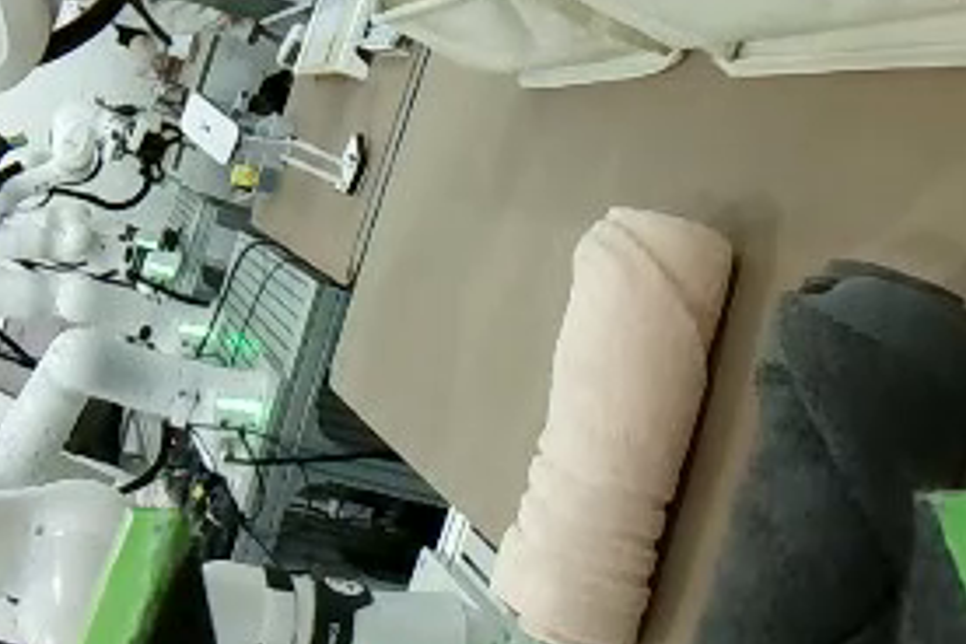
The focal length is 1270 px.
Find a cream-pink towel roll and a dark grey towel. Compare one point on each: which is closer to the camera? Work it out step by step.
Cream-pink towel roll: pixel (645, 295), depth ≈ 60.1 cm
Dark grey towel: pixel (873, 362), depth ≈ 41.9 cm
Comparison: 41.9 < 60.1
Answer: dark grey towel
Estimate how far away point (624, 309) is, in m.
0.603
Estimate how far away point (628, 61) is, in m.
0.823
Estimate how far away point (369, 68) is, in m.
2.454
